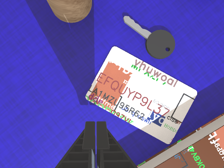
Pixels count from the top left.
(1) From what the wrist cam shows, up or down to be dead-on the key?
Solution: Up
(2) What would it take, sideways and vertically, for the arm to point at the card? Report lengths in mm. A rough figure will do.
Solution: Right 41mm, then up 21mm
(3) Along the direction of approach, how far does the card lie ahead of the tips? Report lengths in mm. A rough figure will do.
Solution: 27mm
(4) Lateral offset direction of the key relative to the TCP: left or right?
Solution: Right
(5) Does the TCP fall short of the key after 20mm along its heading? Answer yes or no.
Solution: Yes
